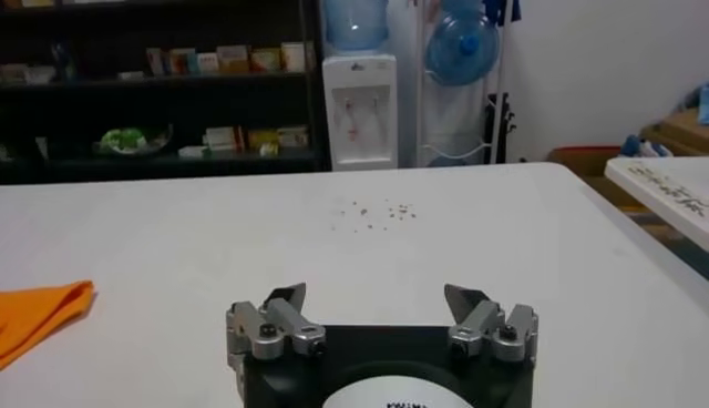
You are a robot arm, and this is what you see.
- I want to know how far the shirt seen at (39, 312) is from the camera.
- ~358 mm
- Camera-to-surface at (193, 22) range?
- ~1738 mm
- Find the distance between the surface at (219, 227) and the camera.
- ~496 mm
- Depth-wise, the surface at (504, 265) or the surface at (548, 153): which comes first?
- the surface at (504, 265)
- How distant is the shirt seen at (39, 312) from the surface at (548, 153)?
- ~2121 mm
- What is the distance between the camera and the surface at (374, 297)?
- ~354 mm
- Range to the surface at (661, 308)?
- ~316 mm
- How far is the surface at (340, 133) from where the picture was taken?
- ~1575 mm
